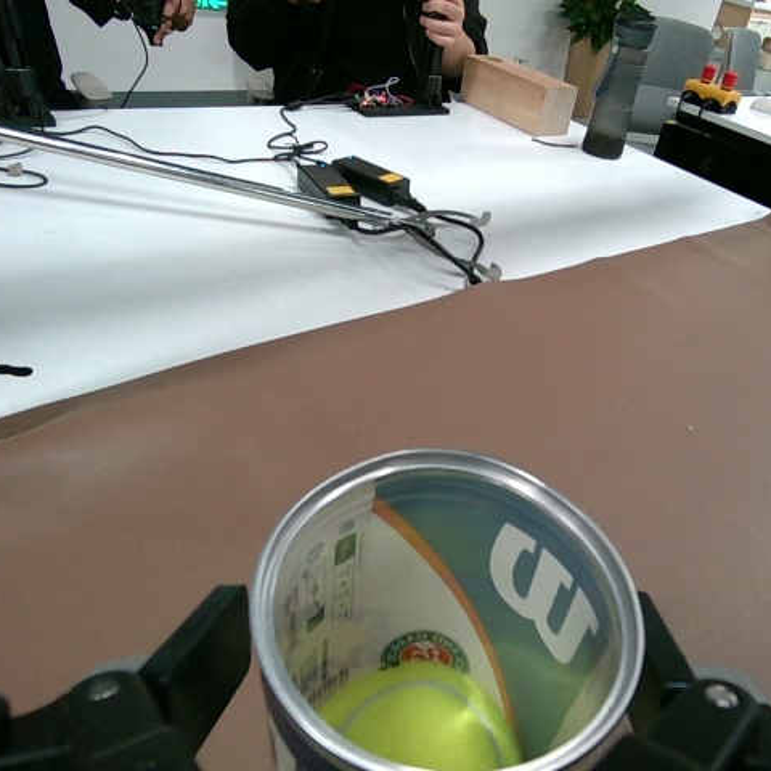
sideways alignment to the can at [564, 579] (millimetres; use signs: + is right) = 33
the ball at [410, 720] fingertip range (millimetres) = 26
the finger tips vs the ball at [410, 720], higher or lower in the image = higher
